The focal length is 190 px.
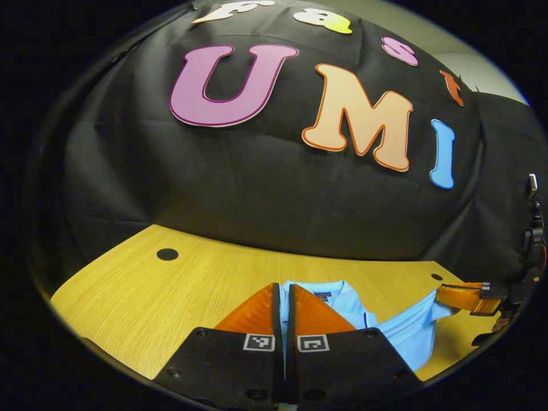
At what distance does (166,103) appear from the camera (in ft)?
1.15

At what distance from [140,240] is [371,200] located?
612 millimetres

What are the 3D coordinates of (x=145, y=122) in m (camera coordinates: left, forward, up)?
(0.359, 0.358, 0.260)

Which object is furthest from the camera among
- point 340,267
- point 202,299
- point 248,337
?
point 340,267

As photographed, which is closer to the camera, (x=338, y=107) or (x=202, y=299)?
(x=202, y=299)

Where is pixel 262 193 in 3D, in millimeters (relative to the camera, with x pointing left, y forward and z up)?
(28, 426, 33)

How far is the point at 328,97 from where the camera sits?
366 millimetres

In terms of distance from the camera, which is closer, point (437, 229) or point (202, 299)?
point (202, 299)

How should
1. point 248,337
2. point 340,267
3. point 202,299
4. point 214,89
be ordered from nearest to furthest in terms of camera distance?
point 248,337 → point 202,299 → point 214,89 → point 340,267

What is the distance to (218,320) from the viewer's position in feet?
0.68

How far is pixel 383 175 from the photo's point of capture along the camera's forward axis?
0.42m

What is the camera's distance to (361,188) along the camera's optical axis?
427 mm

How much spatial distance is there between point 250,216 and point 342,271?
28.4cm

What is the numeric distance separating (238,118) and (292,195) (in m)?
0.24

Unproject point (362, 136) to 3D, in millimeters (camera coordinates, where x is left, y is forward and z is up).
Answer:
(-220, 391, 201)

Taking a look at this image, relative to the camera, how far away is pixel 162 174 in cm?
40.5

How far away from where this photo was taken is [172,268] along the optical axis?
303mm

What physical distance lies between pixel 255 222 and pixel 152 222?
11.97 inches

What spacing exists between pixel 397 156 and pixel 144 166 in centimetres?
68.6

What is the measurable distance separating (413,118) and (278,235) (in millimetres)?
570

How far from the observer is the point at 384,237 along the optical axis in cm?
46.5

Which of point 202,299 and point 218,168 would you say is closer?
point 202,299

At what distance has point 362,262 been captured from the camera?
475mm
